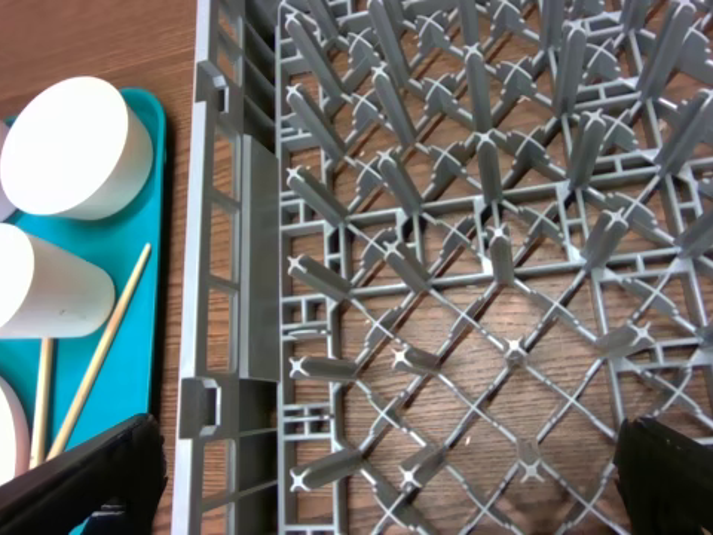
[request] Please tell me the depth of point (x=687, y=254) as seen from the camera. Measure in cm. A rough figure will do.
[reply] 26 centimeters.
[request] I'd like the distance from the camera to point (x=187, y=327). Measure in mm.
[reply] 255 millimeters.
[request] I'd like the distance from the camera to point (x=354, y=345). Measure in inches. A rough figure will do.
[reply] 13 inches.
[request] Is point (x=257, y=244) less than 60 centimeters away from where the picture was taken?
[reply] Yes.
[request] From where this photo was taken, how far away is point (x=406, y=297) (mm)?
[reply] 319 millimeters.
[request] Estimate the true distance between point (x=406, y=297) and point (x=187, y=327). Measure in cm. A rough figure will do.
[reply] 14 centimeters.
